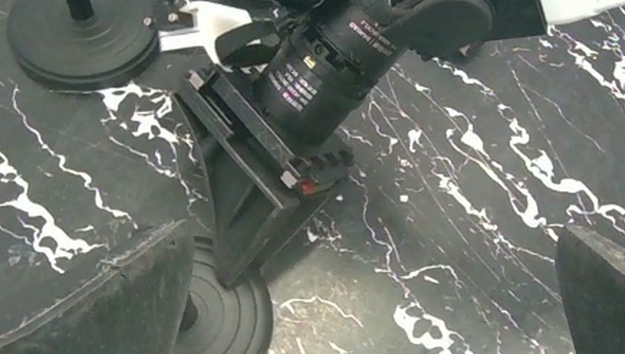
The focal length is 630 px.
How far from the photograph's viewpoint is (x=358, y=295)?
17.09 inches

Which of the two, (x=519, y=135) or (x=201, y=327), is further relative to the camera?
(x=519, y=135)

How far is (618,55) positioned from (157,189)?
16.65 inches

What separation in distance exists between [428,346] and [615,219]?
0.190 meters

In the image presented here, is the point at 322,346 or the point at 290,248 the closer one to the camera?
the point at 322,346

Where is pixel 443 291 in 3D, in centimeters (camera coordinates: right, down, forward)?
(9.4, 8.2, 44.0)

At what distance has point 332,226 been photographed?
1.493 feet

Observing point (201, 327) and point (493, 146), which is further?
point (493, 146)

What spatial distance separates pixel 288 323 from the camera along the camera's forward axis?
0.423 meters

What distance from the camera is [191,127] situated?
38.2cm

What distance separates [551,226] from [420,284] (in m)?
0.118

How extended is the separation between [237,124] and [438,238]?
178 millimetres

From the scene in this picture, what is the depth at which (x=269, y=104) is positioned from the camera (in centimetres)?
36.4

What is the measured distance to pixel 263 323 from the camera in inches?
16.26

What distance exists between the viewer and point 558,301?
1.452 ft

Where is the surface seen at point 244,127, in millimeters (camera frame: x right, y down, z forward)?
(-39, -29, 374)

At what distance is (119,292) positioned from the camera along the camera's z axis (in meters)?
0.115

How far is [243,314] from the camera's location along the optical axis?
411mm

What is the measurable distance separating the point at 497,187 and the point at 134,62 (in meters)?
0.296

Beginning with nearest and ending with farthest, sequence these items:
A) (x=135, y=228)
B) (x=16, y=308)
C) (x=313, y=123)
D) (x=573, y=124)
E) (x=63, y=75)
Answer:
(x=16, y=308), (x=313, y=123), (x=135, y=228), (x=63, y=75), (x=573, y=124)

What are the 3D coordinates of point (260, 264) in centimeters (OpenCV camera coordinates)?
(-3.3, 5.8, 42.7)

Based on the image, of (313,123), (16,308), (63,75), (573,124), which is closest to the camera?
(16,308)
